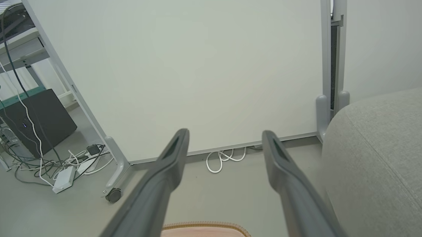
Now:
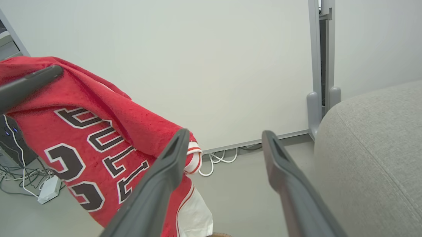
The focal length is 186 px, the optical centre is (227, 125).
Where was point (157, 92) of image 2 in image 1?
[172, 90]
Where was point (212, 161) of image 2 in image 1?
[221, 159]
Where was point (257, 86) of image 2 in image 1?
[268, 88]
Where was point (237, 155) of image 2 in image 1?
[246, 154]
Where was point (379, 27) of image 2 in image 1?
[389, 34]
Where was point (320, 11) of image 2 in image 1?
[332, 17]
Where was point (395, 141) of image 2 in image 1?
[399, 140]
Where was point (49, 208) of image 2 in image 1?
[62, 197]
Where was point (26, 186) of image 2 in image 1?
[42, 175]
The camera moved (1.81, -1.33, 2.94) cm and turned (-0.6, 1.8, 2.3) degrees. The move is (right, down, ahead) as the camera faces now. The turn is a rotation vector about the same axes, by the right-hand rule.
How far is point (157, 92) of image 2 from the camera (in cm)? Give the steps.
Match in image 1: (172, 90)
Lens distortion: small
Corrected for the turn = (172, 90) rotated by (0.6, -1.8, -2.3) degrees = (164, 90)
Parallax in x = 164 - 157 = 7 px, too small to triangulate
Depth by eye ≈ 70.2 cm
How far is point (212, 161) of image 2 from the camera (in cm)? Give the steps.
Match in image 1: (221, 159)
Lens distortion: small
Corrected for the turn = (221, 159) rotated by (0.6, -1.8, -2.3) degrees = (216, 157)
Parallax in x = 216 - 212 = 4 px, too small to triangulate
Depth by eye ≈ 87.5 cm
